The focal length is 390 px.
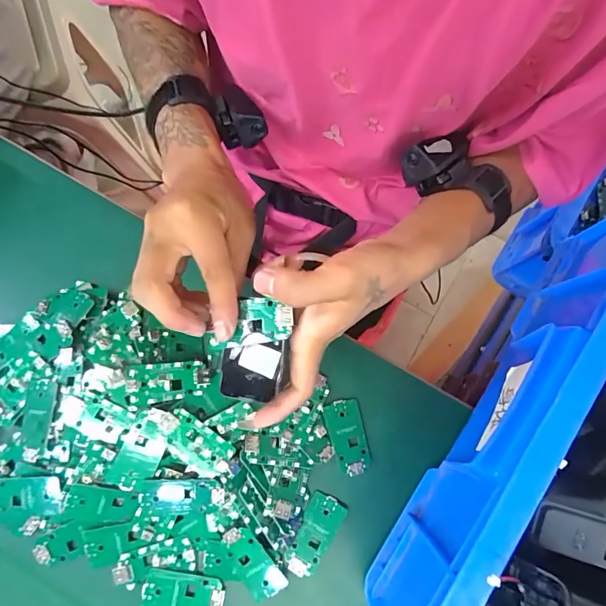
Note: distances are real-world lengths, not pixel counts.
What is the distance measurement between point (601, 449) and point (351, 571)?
21.5cm

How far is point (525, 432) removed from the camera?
0.735ft

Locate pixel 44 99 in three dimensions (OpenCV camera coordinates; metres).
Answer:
(-0.457, -0.361, 0.728)

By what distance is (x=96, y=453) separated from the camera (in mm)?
314

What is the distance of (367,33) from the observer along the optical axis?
24.0 cm

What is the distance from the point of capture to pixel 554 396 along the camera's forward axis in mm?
222

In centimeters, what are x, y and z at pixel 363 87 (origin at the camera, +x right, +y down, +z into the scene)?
(4.4, -15.5, 28.6)

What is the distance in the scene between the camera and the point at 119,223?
1.794 ft

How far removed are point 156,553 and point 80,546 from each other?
0.062 m

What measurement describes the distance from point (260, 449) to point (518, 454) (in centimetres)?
19.7

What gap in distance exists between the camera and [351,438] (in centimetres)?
34.7

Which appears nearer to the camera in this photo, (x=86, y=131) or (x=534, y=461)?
(x=534, y=461)

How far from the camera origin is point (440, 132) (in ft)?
1.092

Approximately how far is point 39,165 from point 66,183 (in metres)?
0.034

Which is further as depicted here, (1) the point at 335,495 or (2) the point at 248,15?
(1) the point at 335,495

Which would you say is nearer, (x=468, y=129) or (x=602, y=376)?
(x=602, y=376)

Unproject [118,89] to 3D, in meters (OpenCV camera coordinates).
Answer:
(-0.542, -0.629, 1.201)

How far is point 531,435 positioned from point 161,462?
268 millimetres

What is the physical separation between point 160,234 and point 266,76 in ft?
0.559

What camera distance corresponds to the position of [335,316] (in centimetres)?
25.1

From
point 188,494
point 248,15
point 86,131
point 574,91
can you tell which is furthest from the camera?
point 86,131

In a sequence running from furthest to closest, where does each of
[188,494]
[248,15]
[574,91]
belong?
[188,494] > [248,15] > [574,91]

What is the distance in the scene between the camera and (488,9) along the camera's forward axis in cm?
20.7
